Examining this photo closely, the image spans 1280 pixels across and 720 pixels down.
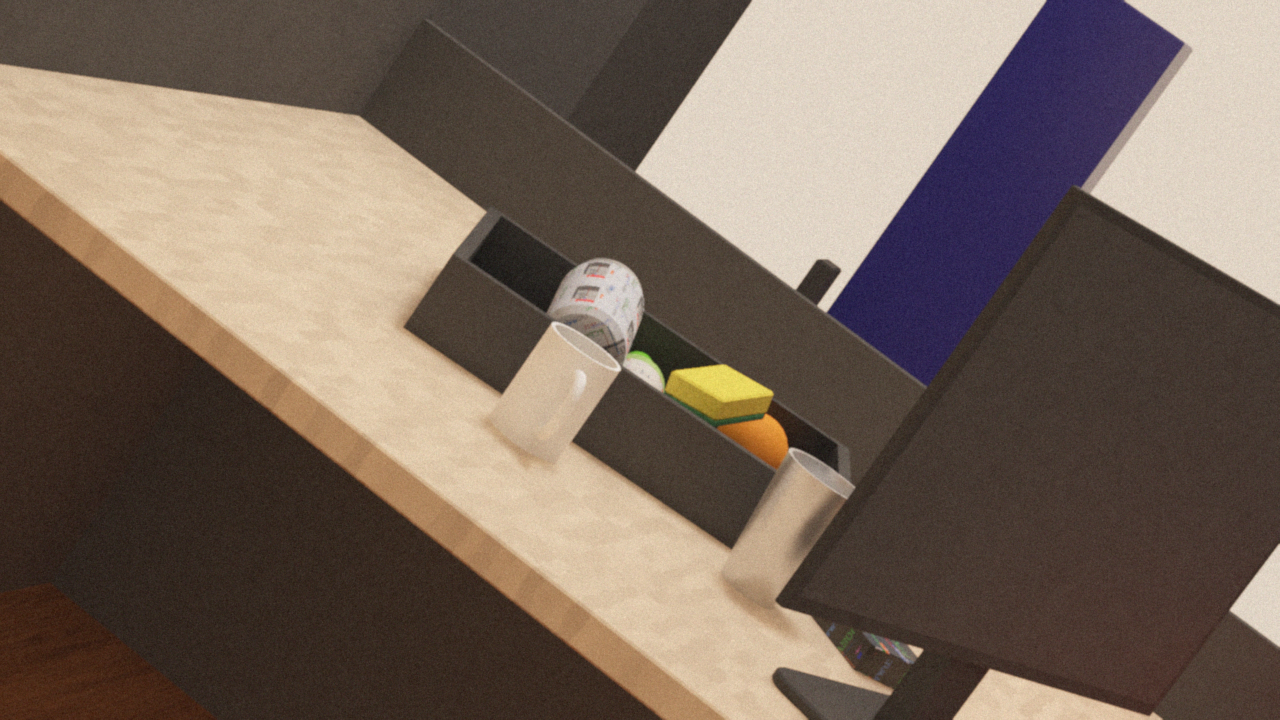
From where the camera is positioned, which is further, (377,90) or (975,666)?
(377,90)

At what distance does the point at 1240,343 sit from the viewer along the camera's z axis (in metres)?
2.186

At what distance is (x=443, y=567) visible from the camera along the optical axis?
317.6cm

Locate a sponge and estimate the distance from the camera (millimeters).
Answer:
[719,395], 2573 millimeters

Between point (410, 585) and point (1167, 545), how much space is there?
110.9 cm

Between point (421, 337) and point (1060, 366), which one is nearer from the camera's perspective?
point (1060, 366)

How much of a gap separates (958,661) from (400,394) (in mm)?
466

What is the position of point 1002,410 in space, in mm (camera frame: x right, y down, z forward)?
(247, 34, 2038)

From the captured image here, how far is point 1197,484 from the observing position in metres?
2.267

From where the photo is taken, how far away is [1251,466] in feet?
7.559

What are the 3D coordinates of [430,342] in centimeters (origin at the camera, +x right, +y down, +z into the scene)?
(-17.3, -1.4, 247.5)

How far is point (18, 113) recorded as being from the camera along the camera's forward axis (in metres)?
2.323

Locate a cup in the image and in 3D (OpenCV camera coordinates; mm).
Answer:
(784, 527), at (114, 132, 2363)

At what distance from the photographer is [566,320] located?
2.493m

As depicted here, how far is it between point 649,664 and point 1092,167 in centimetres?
364.7

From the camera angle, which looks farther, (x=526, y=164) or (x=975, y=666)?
(x=526, y=164)

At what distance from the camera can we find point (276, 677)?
323.2cm

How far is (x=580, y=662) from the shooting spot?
3.137 meters

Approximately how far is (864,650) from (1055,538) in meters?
0.259
